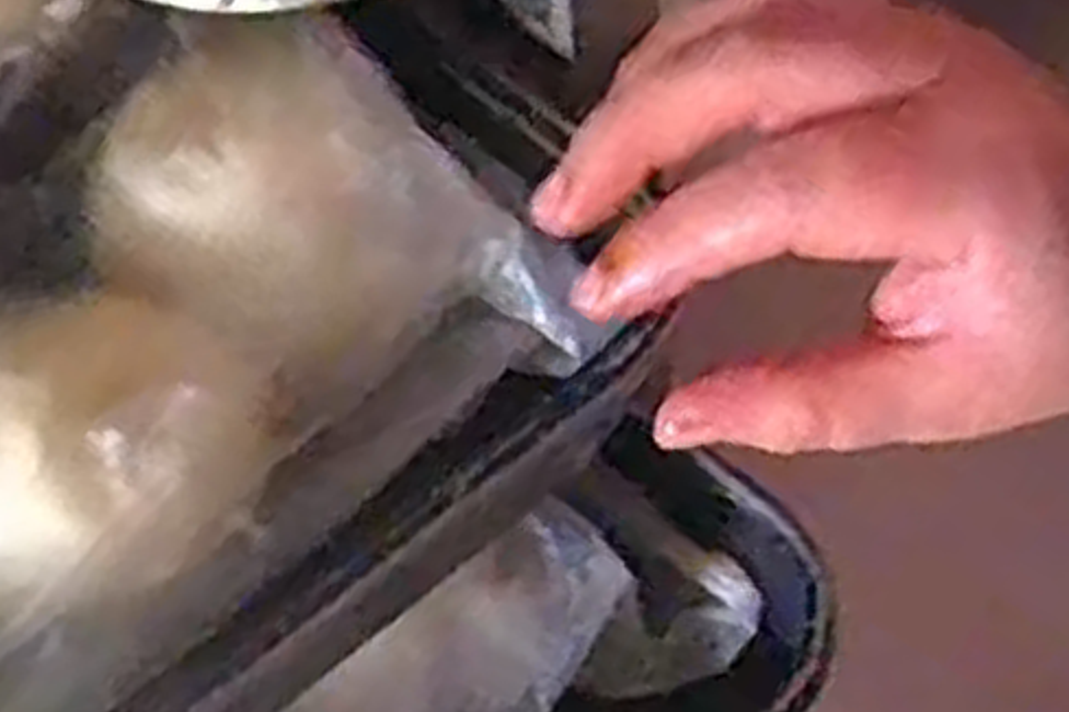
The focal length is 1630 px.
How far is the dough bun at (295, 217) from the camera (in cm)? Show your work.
Opposite edges: (84, 199), (459, 199)
Actual size ≈ 7.6 cm
Size in pixels = 459 − 84 = 375 px
Depth = focal length × actual size / size in pixels = 1630 × 7.6 / 375 = 33.0 cm
